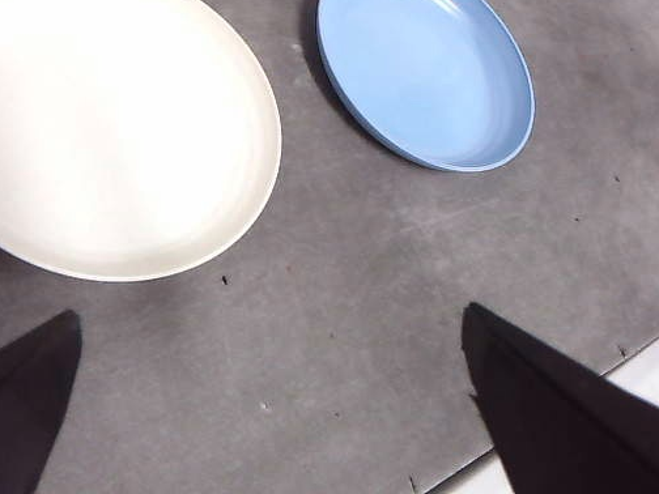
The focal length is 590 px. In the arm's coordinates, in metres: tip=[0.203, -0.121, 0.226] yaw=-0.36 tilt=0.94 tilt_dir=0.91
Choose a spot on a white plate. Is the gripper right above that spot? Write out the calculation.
White plate: pixel (94, 115)
Going straight down, the gripper lands at: (120, 439)
Error right in the picture ~ -0.040 m
Error up in the picture ~ 0.171 m
Picture right, in the arm's axes = (cos(yaw), sin(yaw)) = (cos(-0.36), sin(-0.36)) = (0.936, -0.352)
Picture up, in the arm's axes = (-sin(yaw), cos(yaw)) = (0.352, 0.936)
Move = error right * picture right + error up * picture up = -0.040 * (0.936, -0.352) + 0.171 * (0.352, 0.936) = (0.023, 0.174) m
Target = tip + move = (0.203, -0.121) + (0.023, 0.174) = (0.226, 0.053) m
Distance to move = sqrt(0.023**2 + 0.174**2) = 0.176 m
Lined up (within 0.02 m)? 0.176 >= 0.02, so no
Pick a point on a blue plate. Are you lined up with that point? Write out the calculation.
Blue plate: pixel (422, 59)
Going straight down, the gripper lands at: (120, 439)
Error right in the picture ~ 0.206 m
Error up in the picture ~ 0.293 m
Picture right, in the arm's axes = (cos(yaw), sin(yaw)) = (cos(-0.36), sin(-0.36)) = (0.936, -0.352)
Picture up, in the arm's axes = (-sin(yaw), cos(yaw)) = (0.352, 0.936)
Move = error right * picture right + error up * picture up = 0.206 * (0.936, -0.352) + 0.293 * (0.352, 0.936) = (0.296, 0.202) m
Target = tip + move = (0.203, -0.121) + (0.296, 0.202) = (0.499, 0.081) m
Distance to move = sqrt(0.296**2 + 0.202**2) = 0.358 m
Lined up (within 0.02 m)? 0.358 >= 0.02, so no
